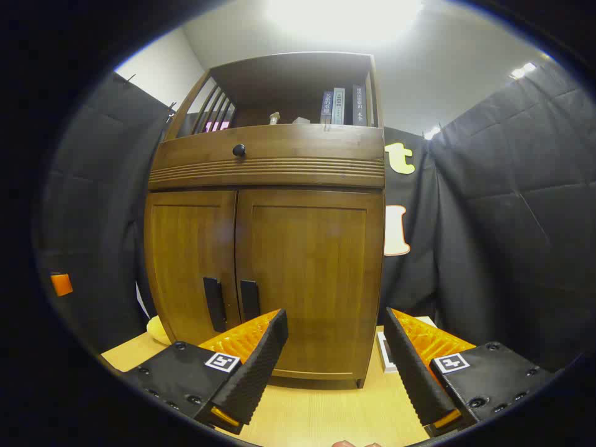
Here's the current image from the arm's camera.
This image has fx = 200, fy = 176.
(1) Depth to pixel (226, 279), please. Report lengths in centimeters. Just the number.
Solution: 36.4
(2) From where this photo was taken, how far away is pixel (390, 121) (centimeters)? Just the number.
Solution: 116.5
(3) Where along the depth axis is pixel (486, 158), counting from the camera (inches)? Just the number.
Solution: 22.2
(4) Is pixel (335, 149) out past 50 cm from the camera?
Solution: Nope
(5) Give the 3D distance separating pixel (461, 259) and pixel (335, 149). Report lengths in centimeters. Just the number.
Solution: 88.5
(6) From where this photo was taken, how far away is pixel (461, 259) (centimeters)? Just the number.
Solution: 71.6
